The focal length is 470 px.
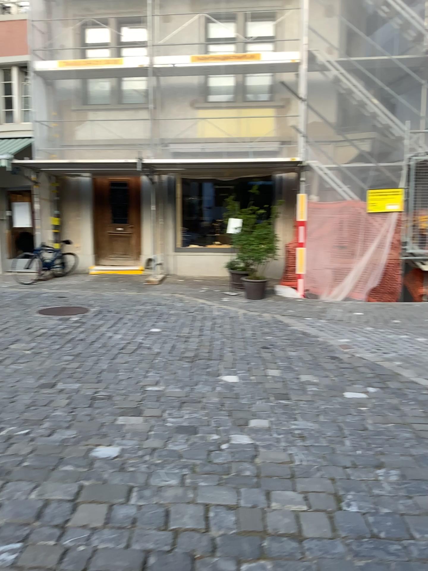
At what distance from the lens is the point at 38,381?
3859 millimetres

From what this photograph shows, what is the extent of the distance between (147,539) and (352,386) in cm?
248

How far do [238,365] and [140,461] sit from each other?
80.1 inches

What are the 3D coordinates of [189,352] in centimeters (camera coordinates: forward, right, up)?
(487, -24, -75)

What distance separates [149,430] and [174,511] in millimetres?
895

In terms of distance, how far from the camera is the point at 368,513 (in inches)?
84.6

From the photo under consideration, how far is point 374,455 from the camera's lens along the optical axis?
2.69 metres

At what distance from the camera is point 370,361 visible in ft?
15.5

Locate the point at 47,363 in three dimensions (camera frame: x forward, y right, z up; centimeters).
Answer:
(433, -152, -77)

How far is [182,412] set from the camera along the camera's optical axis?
3.29 m

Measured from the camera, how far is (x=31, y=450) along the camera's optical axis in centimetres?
268

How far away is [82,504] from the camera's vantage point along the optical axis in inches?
84.7

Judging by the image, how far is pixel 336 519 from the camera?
2098 millimetres

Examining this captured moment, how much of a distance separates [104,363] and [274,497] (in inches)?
98.4

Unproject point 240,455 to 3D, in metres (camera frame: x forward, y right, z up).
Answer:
(2.66, 0.16, -0.99)

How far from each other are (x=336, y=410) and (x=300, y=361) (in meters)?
1.31

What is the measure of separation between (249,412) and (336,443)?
2.25 feet

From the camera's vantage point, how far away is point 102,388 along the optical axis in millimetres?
3721
